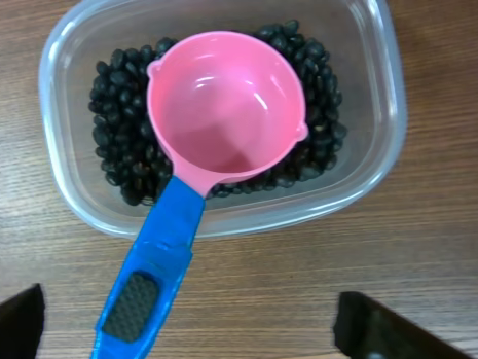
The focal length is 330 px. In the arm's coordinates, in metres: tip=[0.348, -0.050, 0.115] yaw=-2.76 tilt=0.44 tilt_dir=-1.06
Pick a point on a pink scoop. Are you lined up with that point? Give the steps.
Pink scoop: at (226, 106)
Spot straight below the gripper: (207, 238)
Offset right in the image: about 0.011 m
Offset up in the image: about 0.076 m
Image right, in the arm's axes = (cos(yaw), sin(yaw)) = (cos(-2.76), sin(-2.76)) = (-0.928, -0.372)
Image up, in the arm's axes = (-sin(yaw), cos(yaw)) = (0.372, -0.928)
Move = offset right * image right + offset up * image up = 0.011 * (-0.928, -0.372) + 0.076 * (0.372, -0.928) = (0.018, -0.075) m
Target = tip + move = (0.348, -0.050) + (0.018, -0.075) = (0.366, -0.125) m
Length of the move = sqrt(0.018^2 + (-0.075)^2) = 0.077 m
Lined up (within 0.02 m)? 0.077 >= 0.02, so no
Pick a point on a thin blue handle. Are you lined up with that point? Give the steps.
Thin blue handle: at (158, 258)
Spot straight below the gripper: (207, 238)
Offset right in the image: about -0.017 m
Offset up in the image: about 0.004 m
Image right, in the arm's axes = (cos(yaw), sin(yaw)) = (cos(-2.76), sin(-2.76)) = (-0.928, -0.372)
Image up, in the arm's axes = (-sin(yaw), cos(yaw)) = (0.372, -0.928)
Move = offset right * image right + offset up * image up = -0.017 * (-0.928, -0.372) + 0.004 * (0.372, -0.928) = (0.017, 0.003) m
Target = tip + move = (0.348, -0.050) + (0.017, 0.003) = (0.365, -0.047) m
Length of the move = sqrt(0.017^2 + 0.003^2) = 0.017 m
Lined up (within 0.02 m)? 0.017 < 0.02, so yes
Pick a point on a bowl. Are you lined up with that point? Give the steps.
Bowl: at (106, 25)
Spot straight below the gripper: (207, 238)
Offset right in the image: about -0.048 m
Offset up in the image: about 0.112 m
Image right, in the arm's axes = (cos(yaw), sin(yaw)) = (cos(-2.76), sin(-2.76)) = (-0.928, -0.372)
Image up, in the arm's axes = (-sin(yaw), cos(yaw)) = (0.372, -0.928)
Move = offset right * image right + offset up * image up = -0.048 * (-0.928, -0.372) + 0.112 * (0.372, -0.928) = (0.086, -0.086) m
Target = tip + move = (0.348, -0.050) + (0.086, -0.086) = (0.434, -0.136) m
Length of the move = sqrt(0.086^2 + (-0.086)^2) = 0.122 m
Lined up (within 0.02 m)? 0.122 >= 0.02, so no
